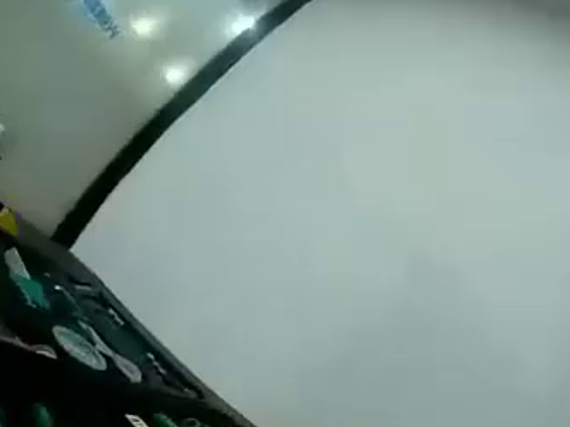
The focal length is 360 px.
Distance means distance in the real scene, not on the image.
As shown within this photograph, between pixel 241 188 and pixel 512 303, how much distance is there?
635 millimetres

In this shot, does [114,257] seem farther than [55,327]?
Yes

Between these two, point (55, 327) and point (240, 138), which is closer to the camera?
point (55, 327)

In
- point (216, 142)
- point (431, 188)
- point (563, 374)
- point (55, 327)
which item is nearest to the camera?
point (55, 327)

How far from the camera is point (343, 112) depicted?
0.91 meters

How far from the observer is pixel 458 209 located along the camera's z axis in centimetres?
68.4

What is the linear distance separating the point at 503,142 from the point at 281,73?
0.67 metres

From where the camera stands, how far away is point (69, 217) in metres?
0.95

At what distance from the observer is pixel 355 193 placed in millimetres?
767

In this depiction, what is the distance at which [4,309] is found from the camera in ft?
0.64

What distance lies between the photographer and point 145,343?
41.5cm

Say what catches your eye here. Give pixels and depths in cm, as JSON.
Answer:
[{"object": "toolbox", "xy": [38, 355], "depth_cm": 18.0}]

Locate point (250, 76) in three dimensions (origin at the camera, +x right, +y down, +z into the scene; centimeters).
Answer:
(-10.5, -44.2, 111.1)

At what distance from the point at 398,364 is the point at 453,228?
0.29 metres

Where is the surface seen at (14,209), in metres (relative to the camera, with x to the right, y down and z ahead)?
(-0.736, -0.041, 0.802)

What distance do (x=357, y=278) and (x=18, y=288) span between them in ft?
1.83

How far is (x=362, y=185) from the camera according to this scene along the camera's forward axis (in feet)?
2.54

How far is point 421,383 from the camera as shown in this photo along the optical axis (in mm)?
531
